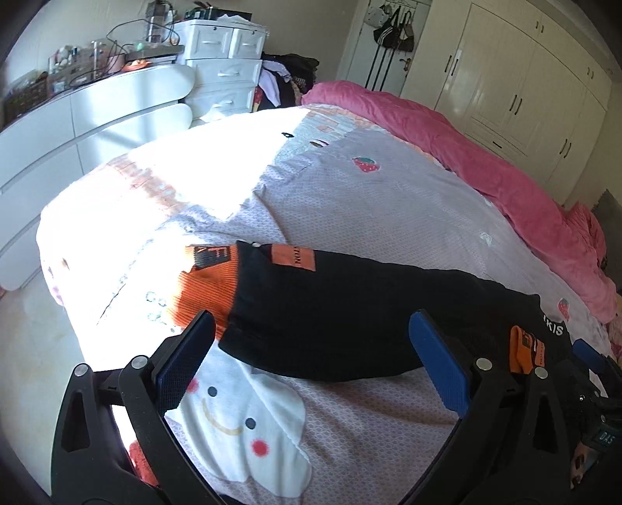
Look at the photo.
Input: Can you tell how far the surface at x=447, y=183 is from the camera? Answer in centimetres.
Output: About 48.1 centimetres.
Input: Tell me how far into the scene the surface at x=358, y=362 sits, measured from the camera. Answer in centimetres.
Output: About 16.0 centimetres.
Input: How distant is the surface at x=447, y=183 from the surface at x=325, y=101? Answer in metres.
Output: About 0.570 metres.
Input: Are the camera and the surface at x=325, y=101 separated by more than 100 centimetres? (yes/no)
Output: No.
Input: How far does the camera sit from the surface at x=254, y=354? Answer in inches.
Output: About 5.8 inches.
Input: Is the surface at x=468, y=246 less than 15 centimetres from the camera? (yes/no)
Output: No.
